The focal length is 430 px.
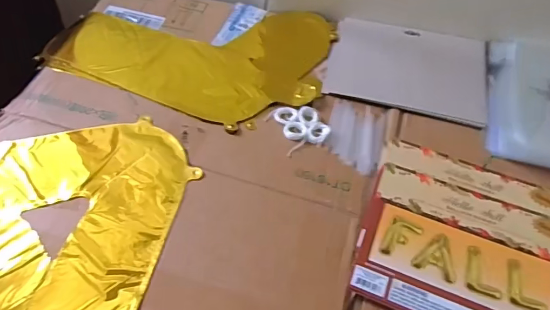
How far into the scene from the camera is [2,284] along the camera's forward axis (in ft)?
1.310

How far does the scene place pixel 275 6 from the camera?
0.733m

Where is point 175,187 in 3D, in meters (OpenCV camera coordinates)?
(-0.117, 0.038, 0.492)

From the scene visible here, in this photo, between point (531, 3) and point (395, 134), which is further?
point (531, 3)

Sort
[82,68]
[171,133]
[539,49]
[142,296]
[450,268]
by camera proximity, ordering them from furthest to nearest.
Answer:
[539,49], [82,68], [171,133], [450,268], [142,296]

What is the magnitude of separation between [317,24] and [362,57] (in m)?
0.085

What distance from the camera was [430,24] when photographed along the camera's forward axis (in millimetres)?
711

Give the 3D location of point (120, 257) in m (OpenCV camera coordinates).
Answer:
(-0.163, 0.107, 0.431)

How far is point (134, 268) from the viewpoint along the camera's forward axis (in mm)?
427

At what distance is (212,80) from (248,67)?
0.191 feet

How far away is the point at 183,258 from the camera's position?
439mm

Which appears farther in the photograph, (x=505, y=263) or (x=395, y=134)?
(x=395, y=134)

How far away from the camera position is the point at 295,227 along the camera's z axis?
48.2 cm

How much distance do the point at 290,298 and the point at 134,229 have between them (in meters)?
0.182

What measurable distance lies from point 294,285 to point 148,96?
12.69 inches

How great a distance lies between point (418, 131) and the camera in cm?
57.9

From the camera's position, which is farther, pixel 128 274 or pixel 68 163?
pixel 68 163

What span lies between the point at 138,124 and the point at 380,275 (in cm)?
33.8

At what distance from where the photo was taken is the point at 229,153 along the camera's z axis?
53.4 centimetres

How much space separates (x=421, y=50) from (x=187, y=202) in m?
0.433

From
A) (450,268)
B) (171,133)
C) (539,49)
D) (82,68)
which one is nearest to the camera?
(450,268)

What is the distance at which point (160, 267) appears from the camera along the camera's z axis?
431mm

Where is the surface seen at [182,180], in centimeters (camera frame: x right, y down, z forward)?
(-11.0, 3.0, 49.8)
